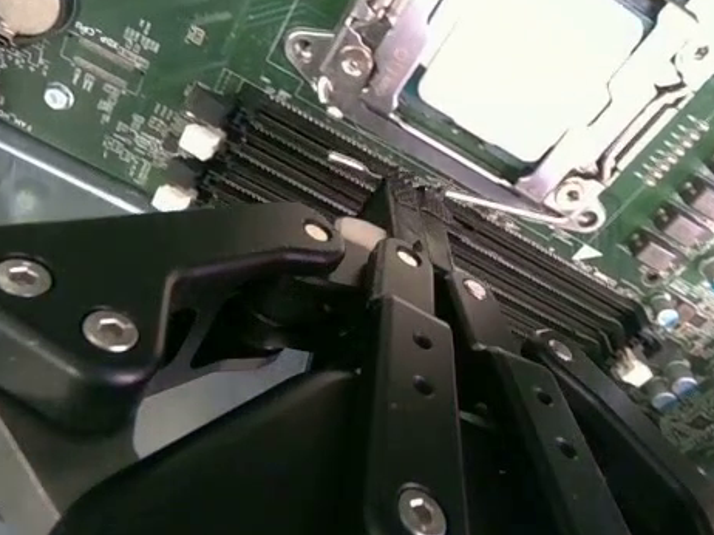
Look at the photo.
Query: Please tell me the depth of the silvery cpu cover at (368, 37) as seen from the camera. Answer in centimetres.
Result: approx. 14.7 centimetres
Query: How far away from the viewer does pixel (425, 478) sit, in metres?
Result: approx. 0.068 metres
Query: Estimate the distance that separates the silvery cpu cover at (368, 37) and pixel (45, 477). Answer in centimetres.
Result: approx. 11.9 centimetres
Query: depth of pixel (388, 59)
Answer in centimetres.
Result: approx. 14.9 centimetres
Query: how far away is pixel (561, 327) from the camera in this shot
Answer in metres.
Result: approx. 0.199 metres
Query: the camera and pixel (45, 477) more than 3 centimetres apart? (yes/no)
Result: yes
